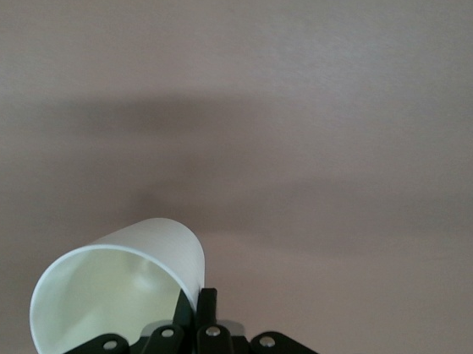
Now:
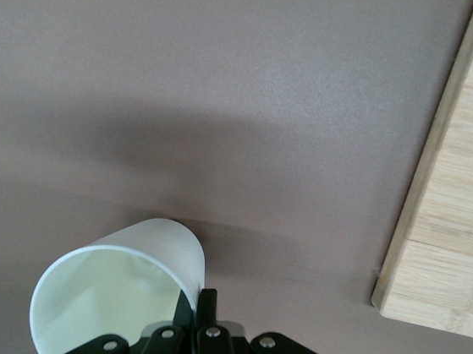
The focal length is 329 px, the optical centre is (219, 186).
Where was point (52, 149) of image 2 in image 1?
[256, 205]
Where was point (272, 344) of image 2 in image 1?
on the gripper
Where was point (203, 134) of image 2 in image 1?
[364, 172]
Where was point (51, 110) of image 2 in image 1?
[252, 179]
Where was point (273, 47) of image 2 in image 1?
[408, 102]
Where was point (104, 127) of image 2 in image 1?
[292, 182]
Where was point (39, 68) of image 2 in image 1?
[241, 153]
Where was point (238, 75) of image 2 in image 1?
[385, 127]
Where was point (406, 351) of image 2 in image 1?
out of view
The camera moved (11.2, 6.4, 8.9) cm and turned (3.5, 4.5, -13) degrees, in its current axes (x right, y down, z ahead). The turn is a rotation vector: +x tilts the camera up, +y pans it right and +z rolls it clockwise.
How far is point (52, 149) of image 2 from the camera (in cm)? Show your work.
In image 1: (256, 205)
Lens distortion: small
Without the rotation = (256, 205) rotated by (-3.5, -4.5, 13) degrees = (223, 230)
Shift in x = 223 - 52 = 171 px
Pixels from centre = 223 - 219 = 4 px
Depth = (focal length * move right - pixels from centre * move ahead) / shift = (329 * 11.2 - 4 * 8.9) / 171 = (3684.8 - 35.6) / 171 = 3649.2 / 171 = 21.3 cm
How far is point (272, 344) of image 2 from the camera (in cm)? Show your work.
In image 1: it moves with the camera, so can't triangulate
Depth by eye ~ 10.7 cm
